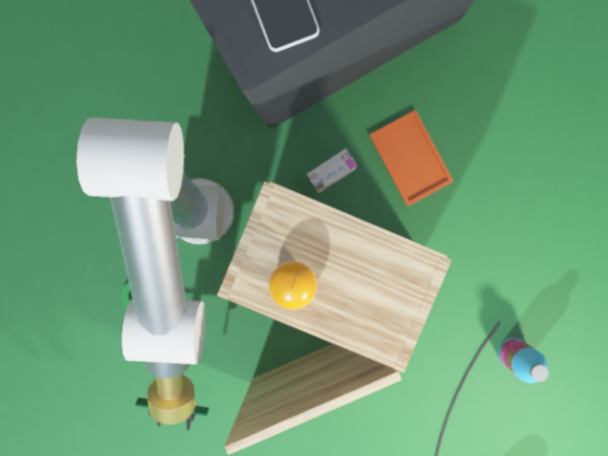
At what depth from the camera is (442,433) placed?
1.392 m

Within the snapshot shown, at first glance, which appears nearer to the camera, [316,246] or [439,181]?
[316,246]

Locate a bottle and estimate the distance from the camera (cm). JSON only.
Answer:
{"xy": [522, 360], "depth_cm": 125.1}

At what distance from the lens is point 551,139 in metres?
1.370

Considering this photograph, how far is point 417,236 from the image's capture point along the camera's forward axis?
1.386 meters

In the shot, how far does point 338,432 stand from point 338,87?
2.311ft

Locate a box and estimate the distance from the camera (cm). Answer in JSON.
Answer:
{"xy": [332, 170], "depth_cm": 121.5}

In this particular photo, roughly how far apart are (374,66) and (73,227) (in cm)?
68.8

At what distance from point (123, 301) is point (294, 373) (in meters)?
0.384

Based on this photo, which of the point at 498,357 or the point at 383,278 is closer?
the point at 383,278

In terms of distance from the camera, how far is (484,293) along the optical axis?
4.546 feet

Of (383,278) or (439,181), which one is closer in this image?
(383,278)

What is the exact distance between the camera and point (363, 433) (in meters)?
1.403

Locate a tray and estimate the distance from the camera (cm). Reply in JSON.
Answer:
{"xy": [411, 157], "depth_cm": 137.7}

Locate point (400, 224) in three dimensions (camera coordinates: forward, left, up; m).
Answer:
(1.386, -0.197, 0.008)

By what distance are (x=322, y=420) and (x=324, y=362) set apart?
201mm

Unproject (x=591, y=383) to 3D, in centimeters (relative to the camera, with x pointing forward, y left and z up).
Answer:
(138.5, -59.7, -32.4)

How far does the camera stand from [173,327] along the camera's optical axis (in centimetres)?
103.8

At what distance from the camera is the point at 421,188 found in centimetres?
137.9

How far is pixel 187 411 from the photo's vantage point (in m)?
1.176
